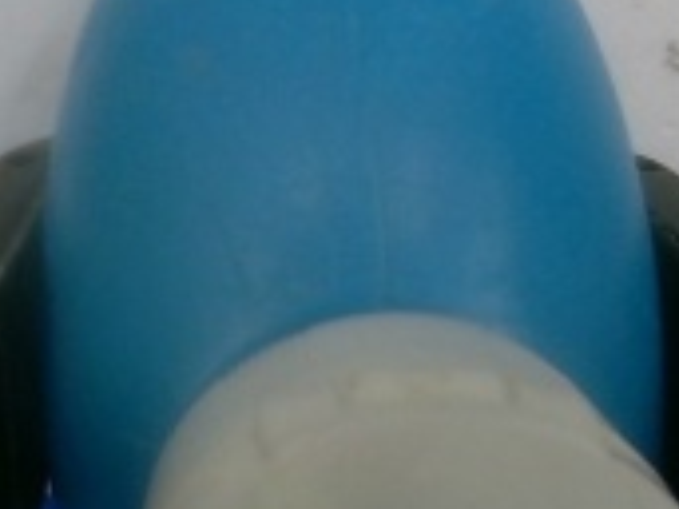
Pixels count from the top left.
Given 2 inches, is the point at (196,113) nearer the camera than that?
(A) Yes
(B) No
B
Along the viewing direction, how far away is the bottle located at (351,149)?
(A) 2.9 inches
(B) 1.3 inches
A
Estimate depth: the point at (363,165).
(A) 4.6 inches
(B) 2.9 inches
B
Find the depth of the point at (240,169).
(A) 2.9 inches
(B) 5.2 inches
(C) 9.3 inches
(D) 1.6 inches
A
